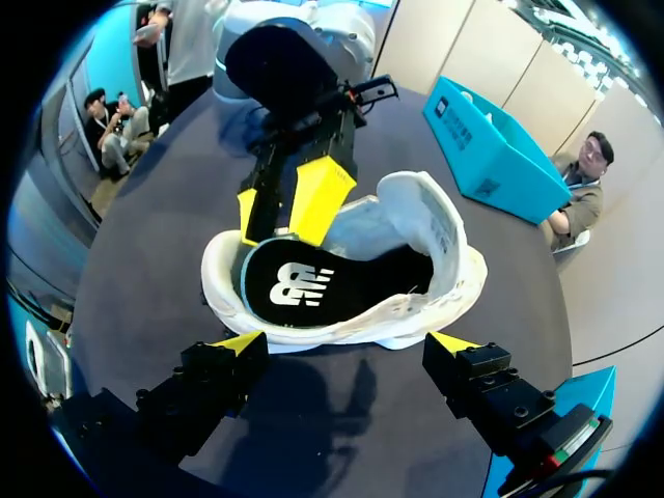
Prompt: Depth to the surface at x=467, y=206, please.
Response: approximately 35.2 cm

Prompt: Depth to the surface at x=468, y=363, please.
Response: approximately 6.3 cm

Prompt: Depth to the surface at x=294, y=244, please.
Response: approximately 15.4 cm

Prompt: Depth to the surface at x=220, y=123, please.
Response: approximately 32.9 cm

